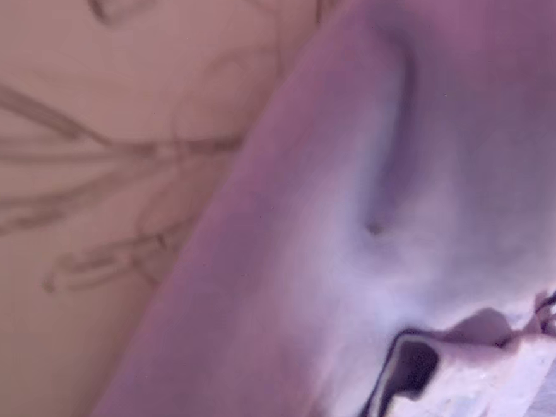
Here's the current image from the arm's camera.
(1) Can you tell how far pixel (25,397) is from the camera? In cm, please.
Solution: 5.2 cm from the camera.
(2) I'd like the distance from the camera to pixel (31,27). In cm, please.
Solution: Pixel (31,27) sits about 4.2 cm away.
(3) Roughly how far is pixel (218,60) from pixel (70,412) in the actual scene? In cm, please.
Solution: I'd say 4.6 cm.
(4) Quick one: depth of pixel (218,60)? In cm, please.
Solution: I'd estimate 5.2 cm.
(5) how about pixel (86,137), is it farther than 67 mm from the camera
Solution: nope
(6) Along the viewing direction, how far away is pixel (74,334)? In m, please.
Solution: It's 0.053 m away.
